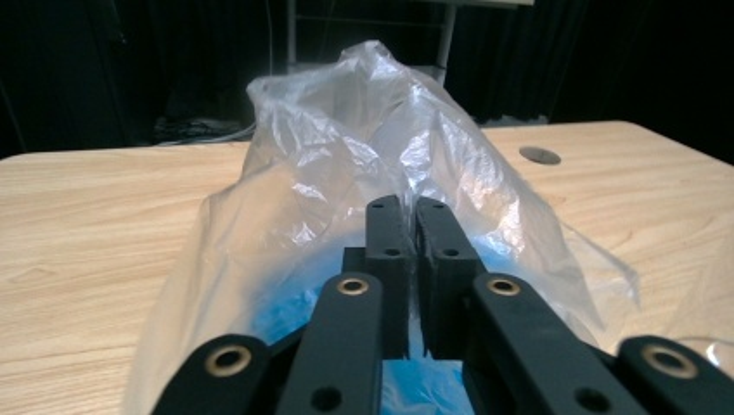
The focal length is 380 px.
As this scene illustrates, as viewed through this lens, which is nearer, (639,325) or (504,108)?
(639,325)

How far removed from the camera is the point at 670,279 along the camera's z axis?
0.28 metres

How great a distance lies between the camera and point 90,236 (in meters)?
0.27

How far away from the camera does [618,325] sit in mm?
242

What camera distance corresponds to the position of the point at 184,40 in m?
1.74

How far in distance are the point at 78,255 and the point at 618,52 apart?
1567mm

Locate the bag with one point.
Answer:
(364, 147)

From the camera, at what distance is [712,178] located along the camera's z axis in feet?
1.46

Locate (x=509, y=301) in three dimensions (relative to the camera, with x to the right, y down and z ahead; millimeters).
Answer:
(26, 17, 68)

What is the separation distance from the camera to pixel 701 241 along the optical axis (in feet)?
1.09

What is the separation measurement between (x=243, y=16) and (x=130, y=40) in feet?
1.64

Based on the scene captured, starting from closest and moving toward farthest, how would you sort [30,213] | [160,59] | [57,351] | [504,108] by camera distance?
[57,351] → [30,213] → [160,59] → [504,108]

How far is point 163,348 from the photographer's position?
20.0 cm

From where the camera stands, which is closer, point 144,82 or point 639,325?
point 639,325

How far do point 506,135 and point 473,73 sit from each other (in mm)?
1889

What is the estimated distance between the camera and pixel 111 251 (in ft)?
0.84

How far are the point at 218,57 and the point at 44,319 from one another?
1848 mm

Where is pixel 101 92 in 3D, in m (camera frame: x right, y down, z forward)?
(-0.815, -0.354, 1.141)
